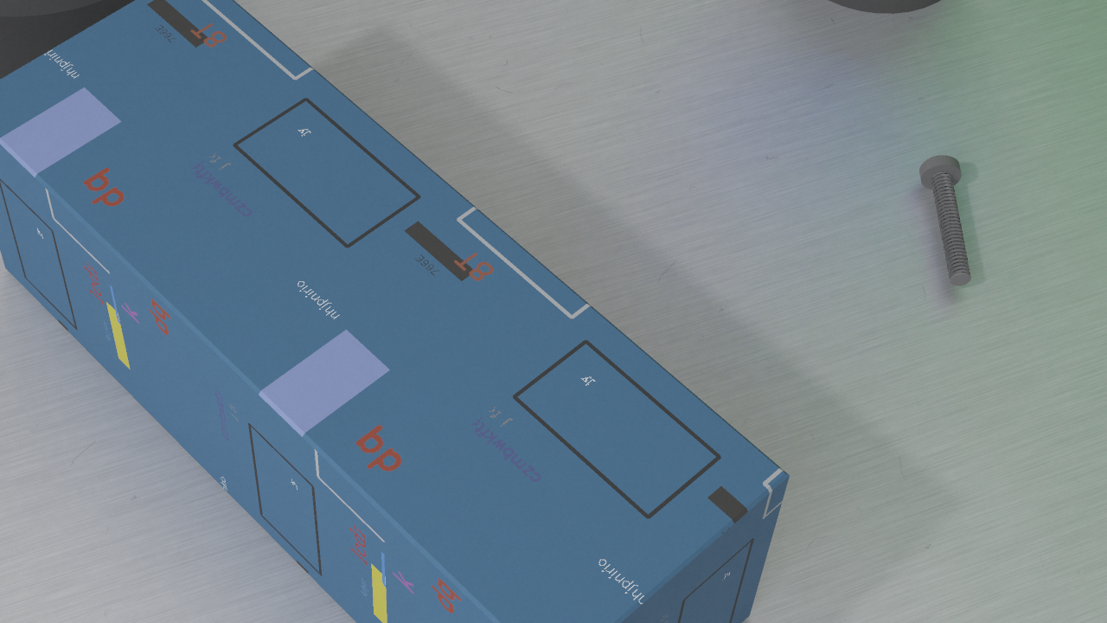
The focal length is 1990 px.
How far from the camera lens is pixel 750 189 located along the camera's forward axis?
56.3cm

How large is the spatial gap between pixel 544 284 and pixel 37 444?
0.142m

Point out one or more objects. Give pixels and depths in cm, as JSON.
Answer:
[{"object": "bolt", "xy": [942, 186], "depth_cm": 55.7}]

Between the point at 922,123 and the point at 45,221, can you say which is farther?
the point at 922,123

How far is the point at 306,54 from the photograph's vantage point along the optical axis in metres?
0.584

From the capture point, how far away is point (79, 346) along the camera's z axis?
51.9 centimetres

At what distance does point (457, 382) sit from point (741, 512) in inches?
2.70

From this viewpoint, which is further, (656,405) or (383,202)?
(383,202)

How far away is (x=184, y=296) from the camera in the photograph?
0.448 metres

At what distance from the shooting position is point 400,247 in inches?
18.09

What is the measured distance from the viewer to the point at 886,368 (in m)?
0.529

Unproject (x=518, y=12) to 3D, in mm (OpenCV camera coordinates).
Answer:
(-11, -90, 598)

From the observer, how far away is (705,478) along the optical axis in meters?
0.427

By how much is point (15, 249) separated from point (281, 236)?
0.307ft

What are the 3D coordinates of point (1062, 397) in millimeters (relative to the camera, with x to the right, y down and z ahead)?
(135, 23, 526)

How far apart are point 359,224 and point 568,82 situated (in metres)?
0.138

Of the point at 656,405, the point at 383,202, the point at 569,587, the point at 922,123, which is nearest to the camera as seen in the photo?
the point at 569,587

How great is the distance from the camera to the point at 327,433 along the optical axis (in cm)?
42.9
